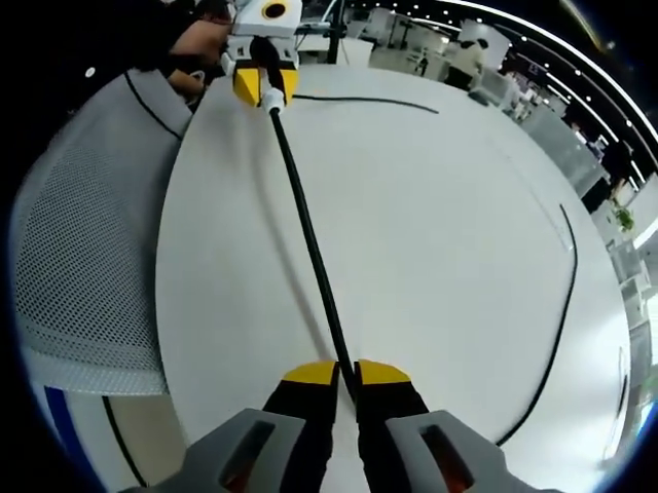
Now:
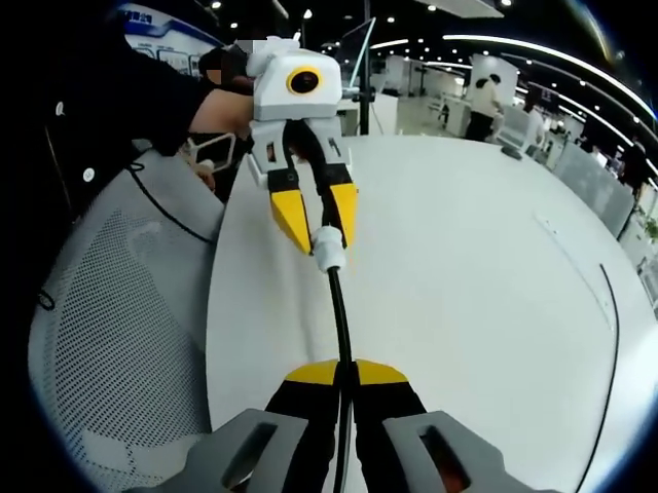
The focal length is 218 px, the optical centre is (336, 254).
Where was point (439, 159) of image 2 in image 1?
[400, 87]
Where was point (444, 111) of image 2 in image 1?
[422, 64]
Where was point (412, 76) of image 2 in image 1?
[395, 29]
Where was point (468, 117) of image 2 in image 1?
[446, 72]
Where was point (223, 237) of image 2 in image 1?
[191, 131]
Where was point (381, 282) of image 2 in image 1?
[328, 149]
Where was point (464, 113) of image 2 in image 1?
[442, 68]
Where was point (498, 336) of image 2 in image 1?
[441, 203]
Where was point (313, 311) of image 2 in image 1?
[264, 166]
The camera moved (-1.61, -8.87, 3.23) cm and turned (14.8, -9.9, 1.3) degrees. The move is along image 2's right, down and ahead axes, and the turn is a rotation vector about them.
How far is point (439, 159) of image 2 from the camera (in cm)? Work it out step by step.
Same point in image 1: (400, 87)
Lens distortion: too large to triangulate
Estimated depth ≈ 46.9 cm
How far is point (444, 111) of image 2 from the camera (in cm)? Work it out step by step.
Same point in image 1: (422, 64)
Lens distortion: too large to triangulate
Estimated depth ≈ 293.9 cm
